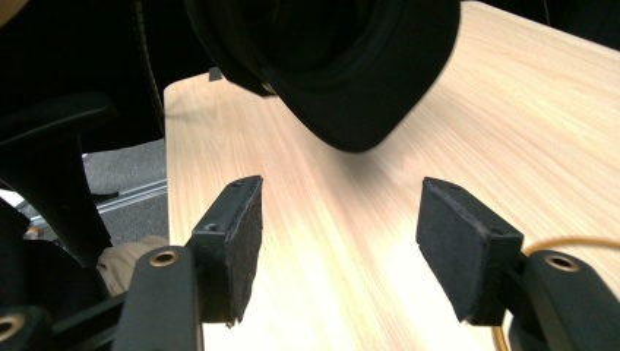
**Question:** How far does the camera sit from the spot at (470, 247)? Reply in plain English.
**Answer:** Around 2.9 inches.

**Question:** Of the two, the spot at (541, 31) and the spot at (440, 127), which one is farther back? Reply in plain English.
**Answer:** The spot at (541, 31) is further away.

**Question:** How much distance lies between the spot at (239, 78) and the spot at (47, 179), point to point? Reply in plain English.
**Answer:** That's roughly 14.9 inches.

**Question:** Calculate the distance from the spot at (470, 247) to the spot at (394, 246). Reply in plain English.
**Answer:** Close to 7.8 inches.

